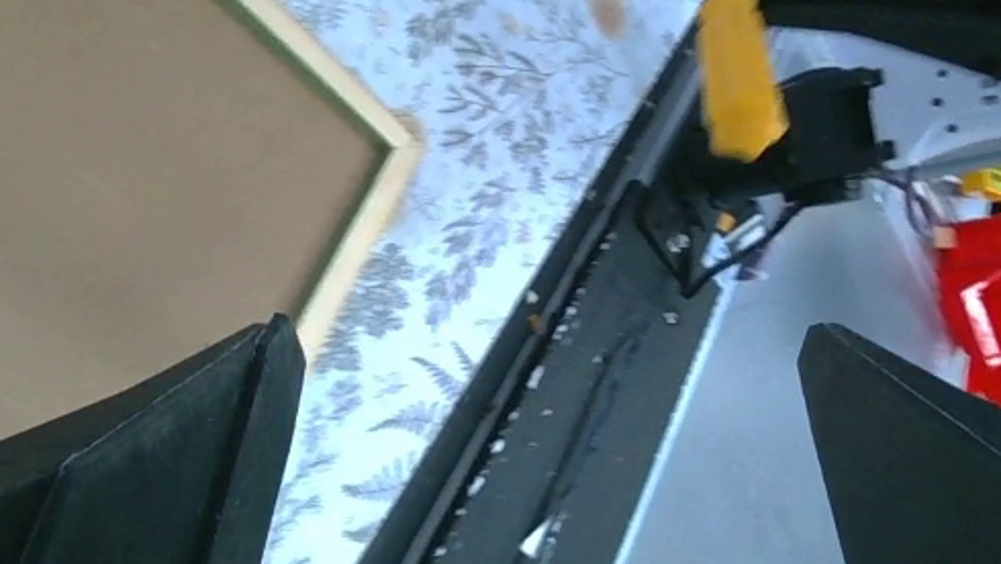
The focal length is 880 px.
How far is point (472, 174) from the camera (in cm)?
49.6
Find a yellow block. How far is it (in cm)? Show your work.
Position in the image: (740, 90)
Edges: (702, 81), (771, 64)
Size in the image = √((771 - 702)² + (81 - 64)²) = 71 px
Actual size ≈ 1.7 cm
Distance = focal length · actual size / size in the image = 880 · 1.7 / 71 = 21.1 cm
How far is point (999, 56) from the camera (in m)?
0.22
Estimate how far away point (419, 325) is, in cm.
44.8
